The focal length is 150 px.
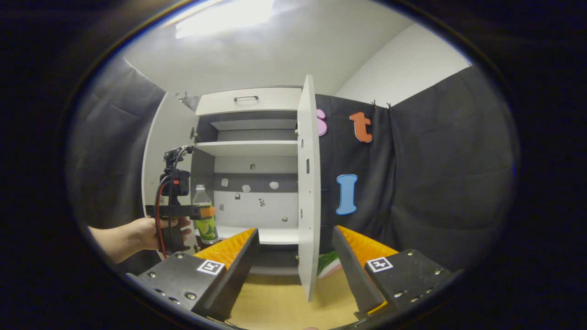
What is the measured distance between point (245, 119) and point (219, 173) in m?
0.38

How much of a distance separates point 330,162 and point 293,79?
1860 mm

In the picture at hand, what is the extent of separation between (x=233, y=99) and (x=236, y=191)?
55.7 cm

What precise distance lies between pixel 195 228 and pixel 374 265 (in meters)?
0.73

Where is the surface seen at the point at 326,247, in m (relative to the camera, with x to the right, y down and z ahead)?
(0.236, 0.656, 0.912)

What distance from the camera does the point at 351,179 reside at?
0.95 m

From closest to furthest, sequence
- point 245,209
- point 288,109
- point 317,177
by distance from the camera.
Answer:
1. point 317,177
2. point 288,109
3. point 245,209

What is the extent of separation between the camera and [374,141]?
3.271 ft

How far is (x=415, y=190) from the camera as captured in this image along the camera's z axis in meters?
0.77

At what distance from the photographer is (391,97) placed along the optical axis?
1063 mm

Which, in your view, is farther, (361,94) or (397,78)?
(361,94)

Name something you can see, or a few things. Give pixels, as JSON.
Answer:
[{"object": "wooden table", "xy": [275, 302]}, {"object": "bottle", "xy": [209, 229]}]

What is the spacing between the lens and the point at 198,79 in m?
1.51

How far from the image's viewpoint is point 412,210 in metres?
0.76

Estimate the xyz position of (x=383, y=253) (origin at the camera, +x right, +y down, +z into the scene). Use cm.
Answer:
(6.8, 7.3, 7.9)

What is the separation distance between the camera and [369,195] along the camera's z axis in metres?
0.95

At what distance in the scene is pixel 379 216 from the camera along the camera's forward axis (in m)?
0.96

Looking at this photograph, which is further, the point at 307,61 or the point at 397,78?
the point at 307,61
